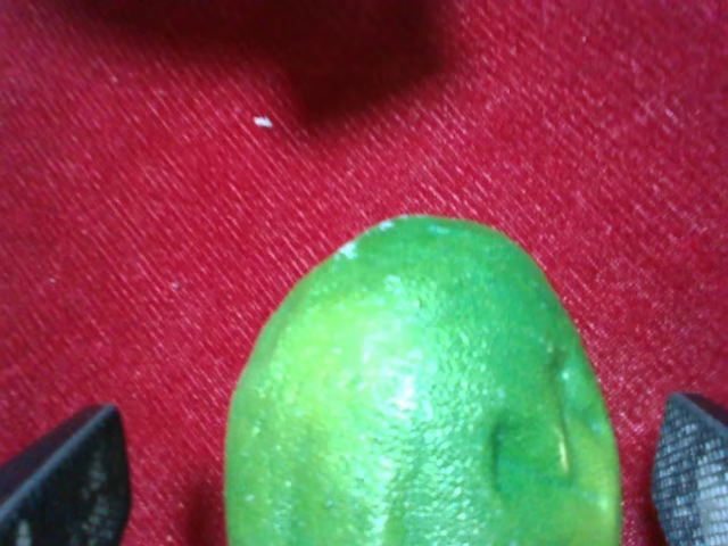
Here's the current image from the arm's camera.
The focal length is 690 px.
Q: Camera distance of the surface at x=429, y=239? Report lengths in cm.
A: 11.0 centimeters
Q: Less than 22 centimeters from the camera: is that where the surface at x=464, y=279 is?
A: yes
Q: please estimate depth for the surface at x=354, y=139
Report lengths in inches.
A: 6.2 inches
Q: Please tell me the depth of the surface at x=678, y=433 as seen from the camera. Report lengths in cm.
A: 11.6 centimeters
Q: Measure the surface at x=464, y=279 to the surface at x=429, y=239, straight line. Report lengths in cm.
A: 1.1 centimeters
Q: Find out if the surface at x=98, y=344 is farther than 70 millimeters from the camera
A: yes
